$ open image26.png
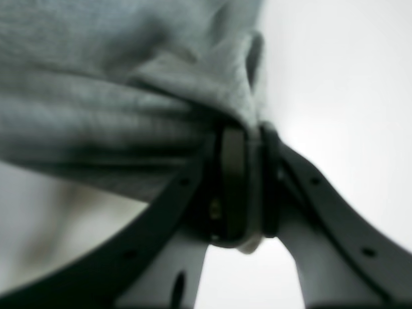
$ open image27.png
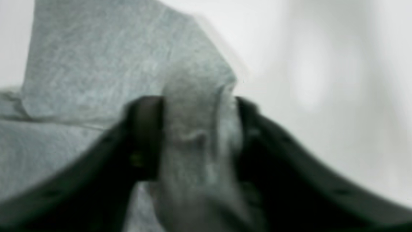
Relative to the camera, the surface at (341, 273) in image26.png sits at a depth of 56 millimeters.
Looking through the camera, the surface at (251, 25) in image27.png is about 125 millimeters away.
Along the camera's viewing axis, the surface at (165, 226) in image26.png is 70 millimeters out.
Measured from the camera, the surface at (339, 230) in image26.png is 61 millimeters away.
